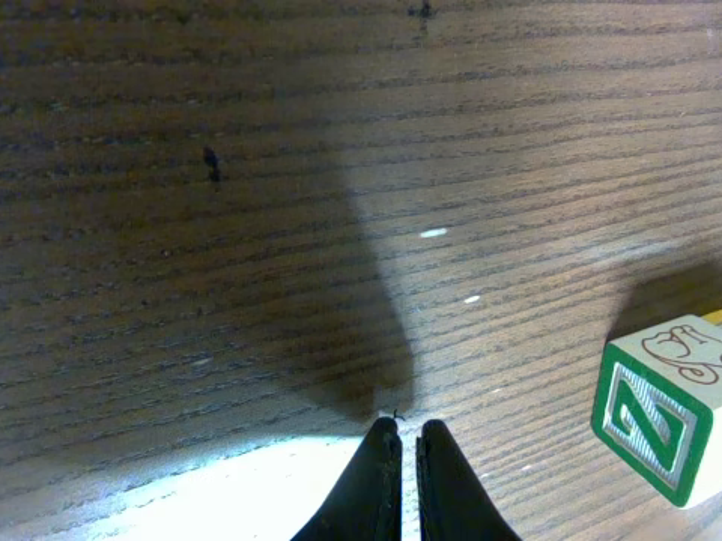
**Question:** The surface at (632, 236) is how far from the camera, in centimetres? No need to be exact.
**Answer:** 11 cm

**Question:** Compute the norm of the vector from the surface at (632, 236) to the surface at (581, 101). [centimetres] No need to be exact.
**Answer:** 4 cm

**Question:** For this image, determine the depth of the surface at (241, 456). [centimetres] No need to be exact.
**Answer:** 9 cm

